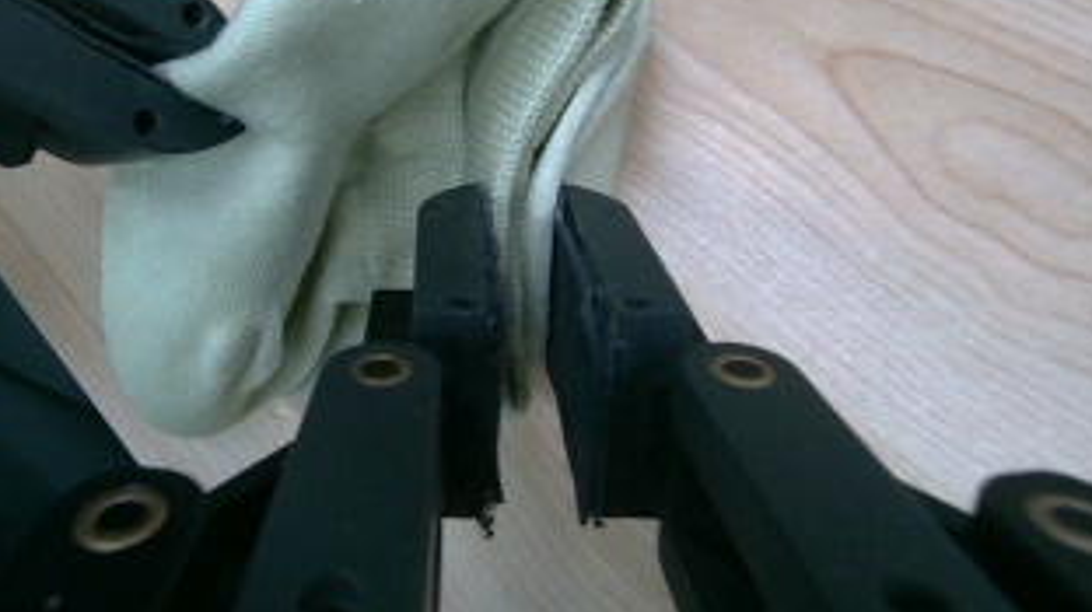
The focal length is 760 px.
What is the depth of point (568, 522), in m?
0.116
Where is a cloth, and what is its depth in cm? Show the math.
Pixel: (421, 57)
Edge pixels: (186, 57), (550, 202)
Size in the image = √((550 − 186)² + (202 − 57)²) = 392 px
True size ≈ 4.5 cm
Distance = focal length × true size / size in the image = 760 × 4.5 / 392 = 8.7 cm
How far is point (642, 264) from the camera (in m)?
0.074
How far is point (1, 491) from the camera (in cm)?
21.8
